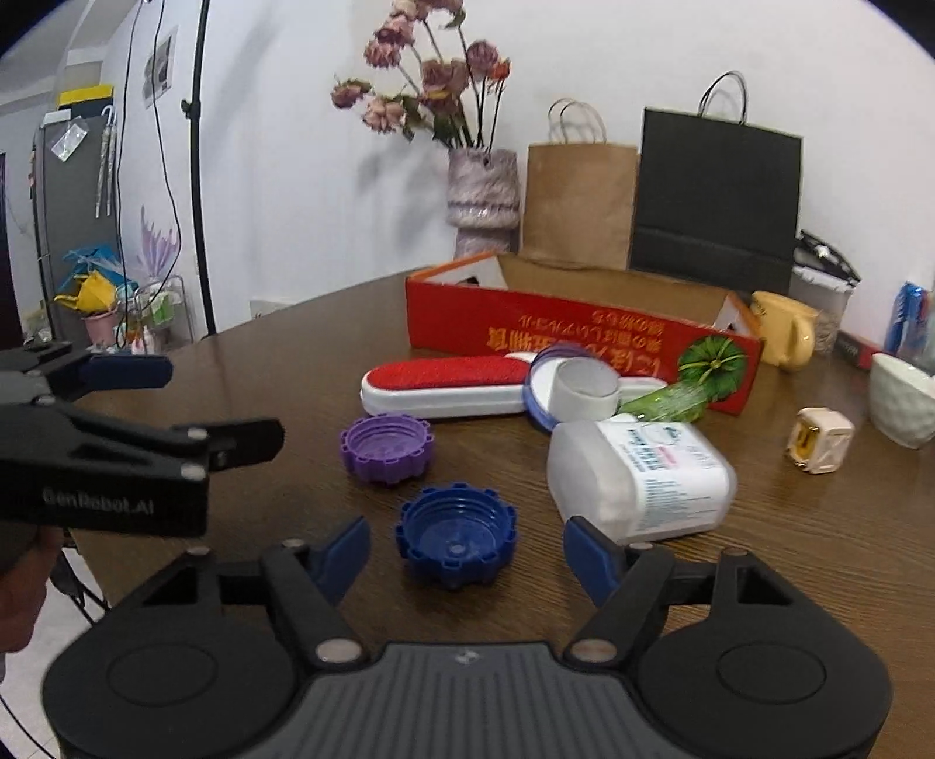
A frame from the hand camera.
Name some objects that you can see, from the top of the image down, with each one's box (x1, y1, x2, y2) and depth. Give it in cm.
brown paper bag: [519, 99, 639, 270]; 64.5 cm
black paper bag: [630, 109, 802, 294]; 49.5 cm
flower vase: [447, 148, 520, 259]; 66.9 cm
red cardboard box: [406, 253, 761, 415]; 31.7 cm
yellow mug: [751, 291, 818, 371]; 41.0 cm
tape roll: [522, 343, 593, 432]; 29.0 cm
red and white brush: [361, 354, 534, 419]; 29.5 cm
tape roll: [549, 357, 619, 423]; 26.9 cm
beige cube: [787, 408, 854, 474]; 23.4 cm
purple plastic cap: [340, 414, 434, 485]; 24.5 cm
white plastic bottle: [547, 417, 736, 545]; 18.1 cm
blue plastic cap: [396, 483, 518, 589]; 19.3 cm

